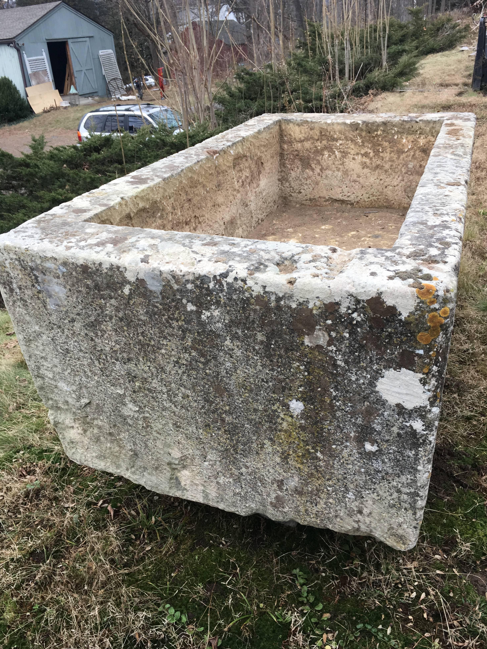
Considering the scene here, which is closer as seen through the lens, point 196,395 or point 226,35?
point 196,395

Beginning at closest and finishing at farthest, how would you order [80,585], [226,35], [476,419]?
[80,585]
[476,419]
[226,35]

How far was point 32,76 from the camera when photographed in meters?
18.8

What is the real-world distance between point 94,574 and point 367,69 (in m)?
10.4

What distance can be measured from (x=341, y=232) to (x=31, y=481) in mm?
2321

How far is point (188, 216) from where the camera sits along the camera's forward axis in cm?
254

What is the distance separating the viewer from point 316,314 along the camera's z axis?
128cm

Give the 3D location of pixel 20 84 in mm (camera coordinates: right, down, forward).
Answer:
(-8356, -8989, 18905)

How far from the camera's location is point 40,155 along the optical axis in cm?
583

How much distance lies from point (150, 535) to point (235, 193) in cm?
192

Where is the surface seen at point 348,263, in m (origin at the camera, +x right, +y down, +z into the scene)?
(0.28, -0.16, 1.32)

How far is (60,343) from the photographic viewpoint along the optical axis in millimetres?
1786

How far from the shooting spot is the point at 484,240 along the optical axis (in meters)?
4.04

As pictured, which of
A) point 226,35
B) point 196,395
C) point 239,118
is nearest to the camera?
point 196,395

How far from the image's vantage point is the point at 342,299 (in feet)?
4.05

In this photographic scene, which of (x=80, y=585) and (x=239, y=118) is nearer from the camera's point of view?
(x=80, y=585)

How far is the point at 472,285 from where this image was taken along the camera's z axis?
3.55m

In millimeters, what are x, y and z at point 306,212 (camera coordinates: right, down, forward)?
(461, -820, 3674)

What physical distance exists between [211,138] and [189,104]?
325 cm

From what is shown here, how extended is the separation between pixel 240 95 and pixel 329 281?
736cm

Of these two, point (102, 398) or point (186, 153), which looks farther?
point (186, 153)

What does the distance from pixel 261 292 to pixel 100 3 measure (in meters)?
27.9

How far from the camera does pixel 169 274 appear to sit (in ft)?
4.68
